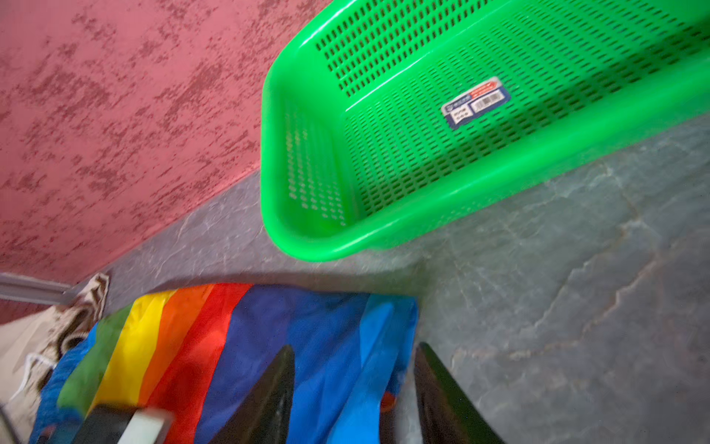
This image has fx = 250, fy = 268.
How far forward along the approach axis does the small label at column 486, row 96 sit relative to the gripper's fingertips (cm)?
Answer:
19.8 centimeters
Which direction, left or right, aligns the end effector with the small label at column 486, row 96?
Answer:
Right
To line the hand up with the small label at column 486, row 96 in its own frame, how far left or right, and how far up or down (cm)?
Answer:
Right 13.4 centimeters; up 7.6 centimeters
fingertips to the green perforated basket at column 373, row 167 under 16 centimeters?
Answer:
No
